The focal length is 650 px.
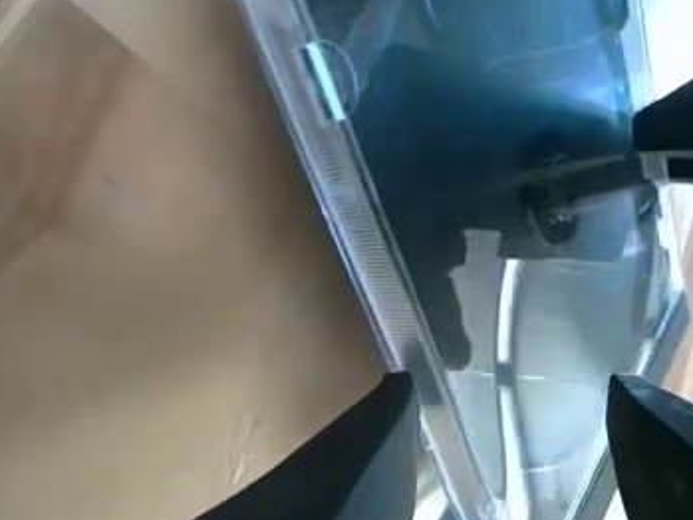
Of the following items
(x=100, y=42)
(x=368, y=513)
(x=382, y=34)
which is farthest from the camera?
(x=382, y=34)

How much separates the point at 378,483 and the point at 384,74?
0.224 feet

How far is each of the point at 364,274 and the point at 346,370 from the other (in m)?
0.03

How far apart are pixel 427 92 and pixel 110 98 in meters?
0.05

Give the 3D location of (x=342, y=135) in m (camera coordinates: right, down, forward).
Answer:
(0.000, -0.020, 0.105)

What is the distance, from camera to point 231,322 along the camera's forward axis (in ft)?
0.36

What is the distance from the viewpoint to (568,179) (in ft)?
0.49

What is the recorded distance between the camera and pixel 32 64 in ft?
0.28

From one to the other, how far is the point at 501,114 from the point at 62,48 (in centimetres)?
8.2

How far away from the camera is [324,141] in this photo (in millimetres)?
105

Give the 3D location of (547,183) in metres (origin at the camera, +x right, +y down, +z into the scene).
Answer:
(0.047, -0.018, 0.145)

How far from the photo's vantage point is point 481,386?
0.427 feet

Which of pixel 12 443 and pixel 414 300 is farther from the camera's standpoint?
pixel 414 300

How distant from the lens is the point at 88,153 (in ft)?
0.30

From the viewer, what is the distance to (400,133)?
0.374 feet

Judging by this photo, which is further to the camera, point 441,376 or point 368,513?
point 441,376

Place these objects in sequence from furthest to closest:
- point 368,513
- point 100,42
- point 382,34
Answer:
1. point 382,34
2. point 100,42
3. point 368,513

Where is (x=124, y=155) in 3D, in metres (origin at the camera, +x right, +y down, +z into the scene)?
(-0.030, -0.014, 0.095)

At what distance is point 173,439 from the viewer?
10.5 centimetres

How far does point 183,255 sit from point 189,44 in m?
0.03

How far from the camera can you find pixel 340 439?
0.08 meters

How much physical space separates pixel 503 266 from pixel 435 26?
0.165ft

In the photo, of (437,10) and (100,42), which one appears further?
(437,10)
